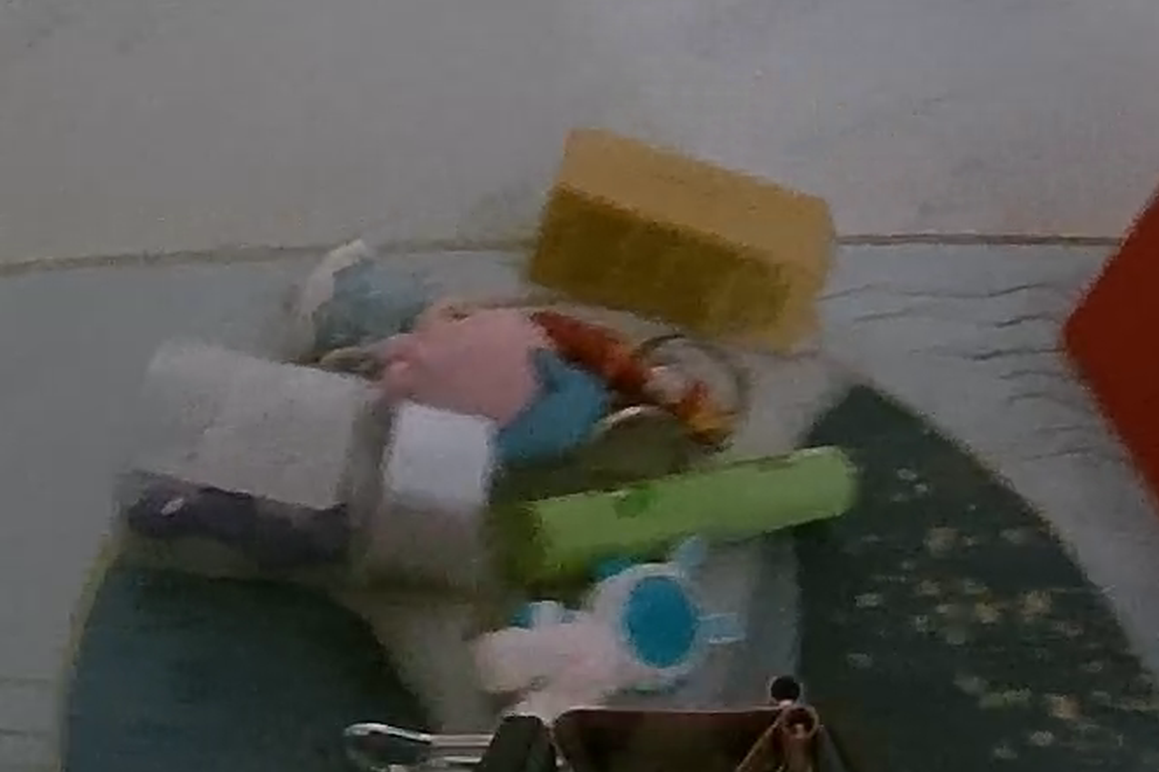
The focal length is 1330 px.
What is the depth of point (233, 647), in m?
0.256
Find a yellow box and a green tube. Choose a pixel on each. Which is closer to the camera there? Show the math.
Yellow box: at (642, 229), depth ≈ 33.0 cm
Green tube: at (555, 537), depth ≈ 27.1 cm
Comparison: 27.1 < 33.0
Closer: green tube
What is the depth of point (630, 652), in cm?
26.7
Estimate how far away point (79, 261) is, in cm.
31.0
